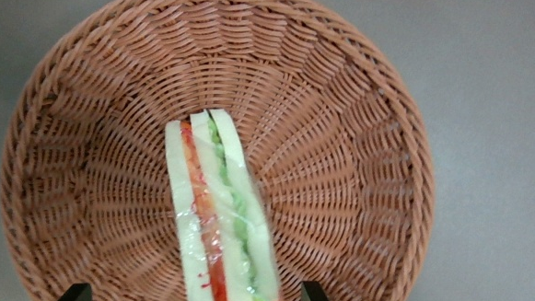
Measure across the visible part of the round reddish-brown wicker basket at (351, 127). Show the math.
Physical size ≈ 28.6 cm
Opposite edges: (0, 180), (433, 180)
Size in the image = 433 − 0 = 433 px
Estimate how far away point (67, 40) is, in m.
0.223
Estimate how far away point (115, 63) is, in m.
0.246
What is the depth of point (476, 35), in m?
0.268
